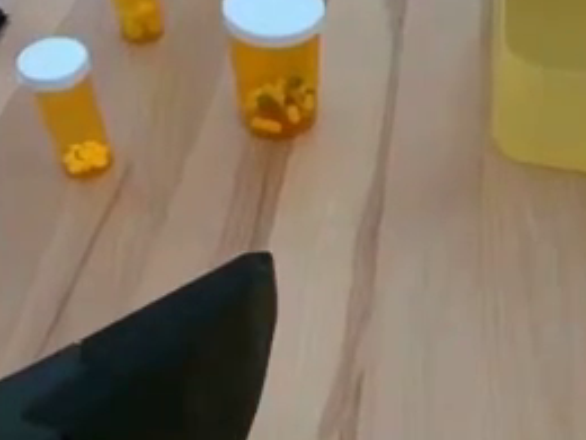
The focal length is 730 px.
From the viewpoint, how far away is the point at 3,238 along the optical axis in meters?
0.33

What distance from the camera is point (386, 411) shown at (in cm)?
27.8

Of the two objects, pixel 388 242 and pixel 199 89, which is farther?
pixel 199 89

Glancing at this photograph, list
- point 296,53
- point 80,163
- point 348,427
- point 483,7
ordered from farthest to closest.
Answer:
point 483,7
point 80,163
point 296,53
point 348,427

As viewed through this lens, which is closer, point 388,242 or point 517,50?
point 388,242

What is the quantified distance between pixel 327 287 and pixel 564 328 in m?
0.10

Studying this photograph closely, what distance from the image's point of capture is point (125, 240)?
1.084ft

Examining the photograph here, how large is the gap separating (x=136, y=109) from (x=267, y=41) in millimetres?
94

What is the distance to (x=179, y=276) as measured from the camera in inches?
12.55

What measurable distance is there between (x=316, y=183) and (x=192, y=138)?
0.07m

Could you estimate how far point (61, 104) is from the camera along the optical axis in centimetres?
31.8

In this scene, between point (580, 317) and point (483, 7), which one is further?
point (483, 7)

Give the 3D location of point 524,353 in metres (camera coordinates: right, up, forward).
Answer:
(0.093, -0.054, 0.289)

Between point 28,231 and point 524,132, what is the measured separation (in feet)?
0.73

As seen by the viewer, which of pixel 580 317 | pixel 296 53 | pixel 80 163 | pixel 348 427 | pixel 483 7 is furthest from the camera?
pixel 483 7

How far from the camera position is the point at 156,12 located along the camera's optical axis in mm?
403

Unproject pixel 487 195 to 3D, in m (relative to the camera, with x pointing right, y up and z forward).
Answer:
(0.093, 0.011, 0.340)

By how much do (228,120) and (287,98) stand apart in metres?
0.04

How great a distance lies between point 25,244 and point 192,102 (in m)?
0.10

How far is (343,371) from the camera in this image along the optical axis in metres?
0.29

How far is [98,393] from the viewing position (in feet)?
0.23

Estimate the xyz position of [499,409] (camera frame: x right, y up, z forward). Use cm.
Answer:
(7.9, -7.2, 27.5)

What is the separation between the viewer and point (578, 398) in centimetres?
27.7
